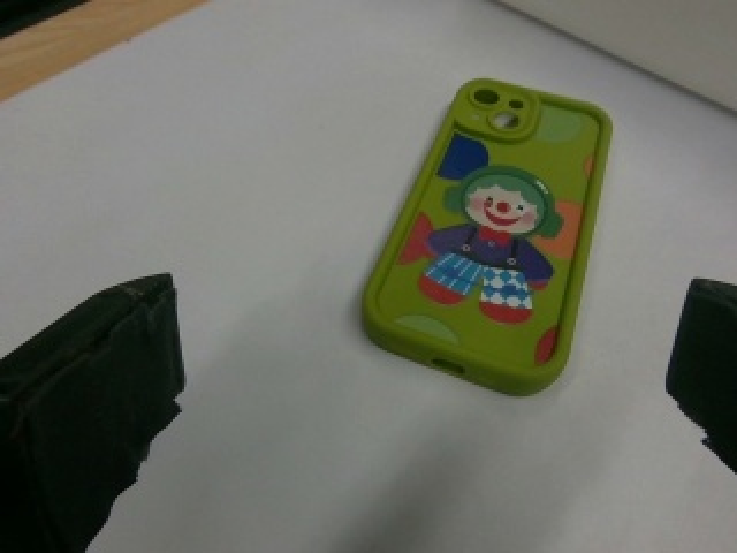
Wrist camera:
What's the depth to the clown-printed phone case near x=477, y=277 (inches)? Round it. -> I'd estimate 7 inches.
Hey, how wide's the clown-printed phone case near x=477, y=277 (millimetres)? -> Somewhere near 74 millimetres.
